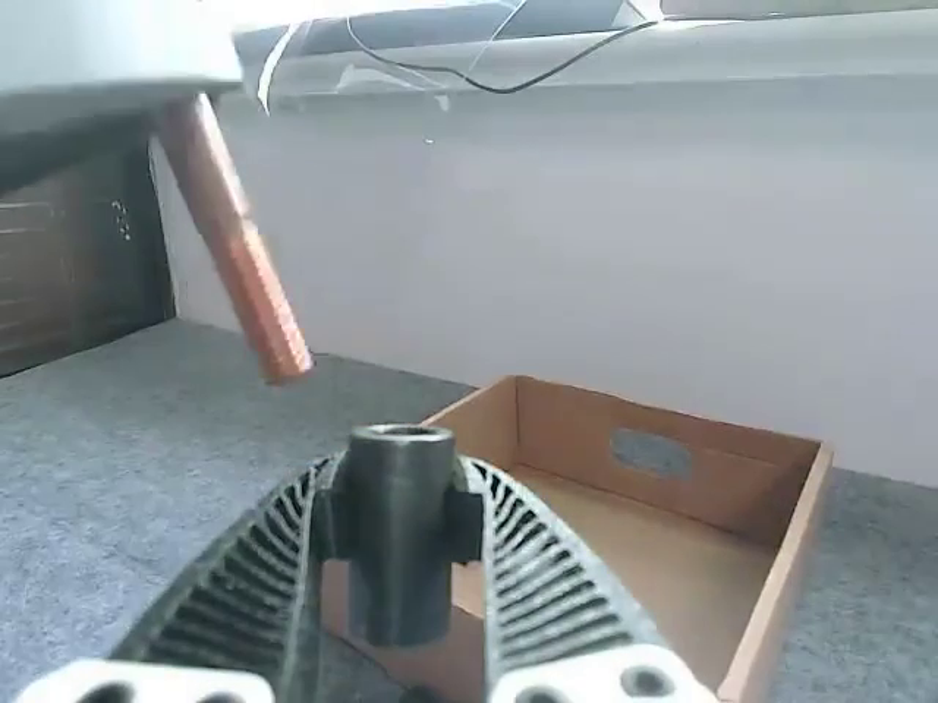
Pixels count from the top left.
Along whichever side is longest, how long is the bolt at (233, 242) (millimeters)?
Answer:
I'd say 51 mm.
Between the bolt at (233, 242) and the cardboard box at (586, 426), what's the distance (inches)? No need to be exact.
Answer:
I'd say 13 in.
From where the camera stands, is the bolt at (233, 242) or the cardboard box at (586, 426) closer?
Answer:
The closer one is the bolt.
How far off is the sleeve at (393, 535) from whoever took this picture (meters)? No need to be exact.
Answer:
Approximately 0.11 m.
